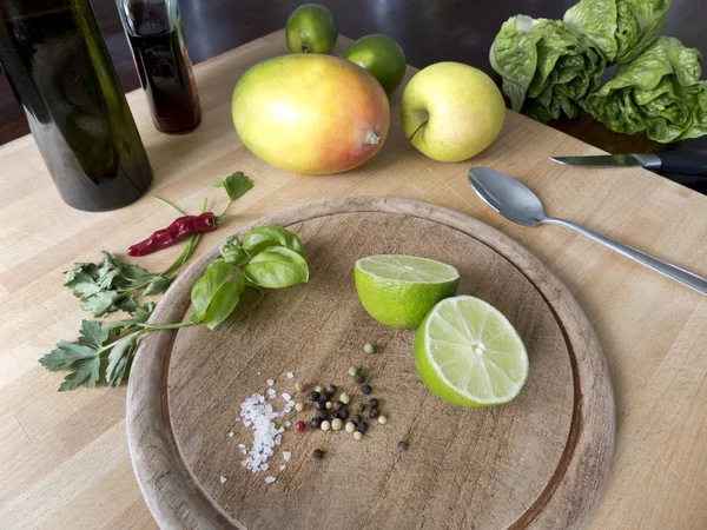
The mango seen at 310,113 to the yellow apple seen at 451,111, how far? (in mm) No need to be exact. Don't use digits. one hundred three millimetres
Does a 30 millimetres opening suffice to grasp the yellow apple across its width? no
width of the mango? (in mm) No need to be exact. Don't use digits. eighty-two millimetres
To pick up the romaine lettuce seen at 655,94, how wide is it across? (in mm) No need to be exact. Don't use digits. ninety-eight millimetres
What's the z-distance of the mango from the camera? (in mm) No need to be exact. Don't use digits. four hundred eighty-six millimetres
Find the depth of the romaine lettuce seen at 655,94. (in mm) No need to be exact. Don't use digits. five hundred eighty-five millimetres
